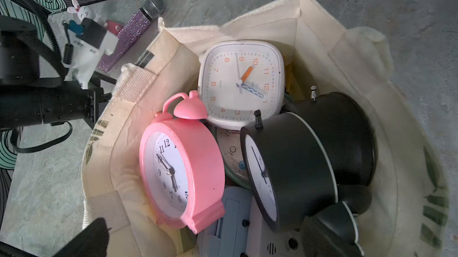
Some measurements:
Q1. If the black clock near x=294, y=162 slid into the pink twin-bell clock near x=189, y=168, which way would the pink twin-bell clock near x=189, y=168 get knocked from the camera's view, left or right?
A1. left

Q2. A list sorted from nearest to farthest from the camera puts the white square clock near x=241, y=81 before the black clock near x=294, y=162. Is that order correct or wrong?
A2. wrong

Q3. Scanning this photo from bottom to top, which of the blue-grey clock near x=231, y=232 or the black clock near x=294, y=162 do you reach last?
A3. the black clock

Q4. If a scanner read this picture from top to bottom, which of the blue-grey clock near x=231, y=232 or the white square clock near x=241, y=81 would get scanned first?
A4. the white square clock

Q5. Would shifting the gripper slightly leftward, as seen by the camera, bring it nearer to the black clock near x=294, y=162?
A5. no

